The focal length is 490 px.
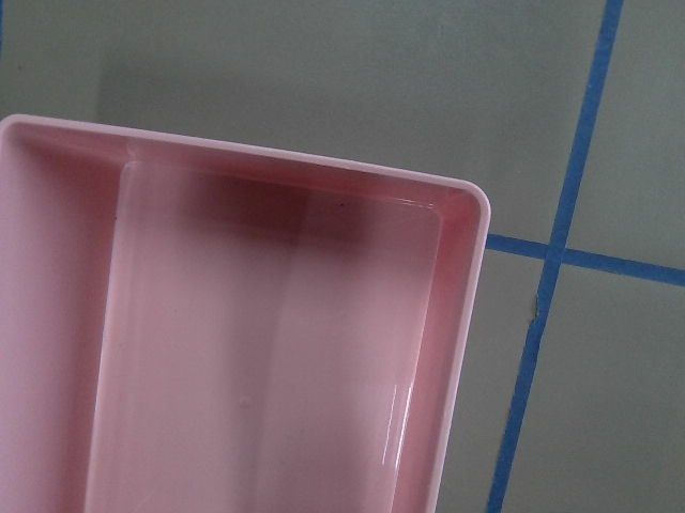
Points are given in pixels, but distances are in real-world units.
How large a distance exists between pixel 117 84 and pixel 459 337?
28.5 centimetres

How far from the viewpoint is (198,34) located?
1.095 feet

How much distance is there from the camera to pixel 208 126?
33.7cm

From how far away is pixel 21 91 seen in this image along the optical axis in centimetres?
34.9

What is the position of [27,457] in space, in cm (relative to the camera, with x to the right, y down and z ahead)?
(-19.4, 12.5, 30.2)

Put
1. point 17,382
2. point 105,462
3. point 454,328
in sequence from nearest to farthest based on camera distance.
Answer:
point 454,328, point 17,382, point 105,462

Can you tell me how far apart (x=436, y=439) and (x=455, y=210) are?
0.410ft

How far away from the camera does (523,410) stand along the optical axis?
0.332 m

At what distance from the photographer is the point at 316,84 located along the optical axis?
0.328 m

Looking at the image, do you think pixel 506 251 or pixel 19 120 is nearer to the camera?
pixel 19 120

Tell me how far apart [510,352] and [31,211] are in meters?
0.302

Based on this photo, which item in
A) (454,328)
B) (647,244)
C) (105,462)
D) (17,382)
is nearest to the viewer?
(454,328)

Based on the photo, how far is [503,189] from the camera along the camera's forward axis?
1.054 ft

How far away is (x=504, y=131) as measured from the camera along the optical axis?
0.318m

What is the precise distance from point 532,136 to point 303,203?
0.506 ft

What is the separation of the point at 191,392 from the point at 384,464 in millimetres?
144

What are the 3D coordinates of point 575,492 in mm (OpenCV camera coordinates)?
(156, 160, 332)

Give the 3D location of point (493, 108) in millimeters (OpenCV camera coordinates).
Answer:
(96, -94, 318)

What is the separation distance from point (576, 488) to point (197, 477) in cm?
26.2

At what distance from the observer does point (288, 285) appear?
33.7cm

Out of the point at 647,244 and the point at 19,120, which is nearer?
the point at 19,120

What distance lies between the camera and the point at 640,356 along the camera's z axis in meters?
0.321
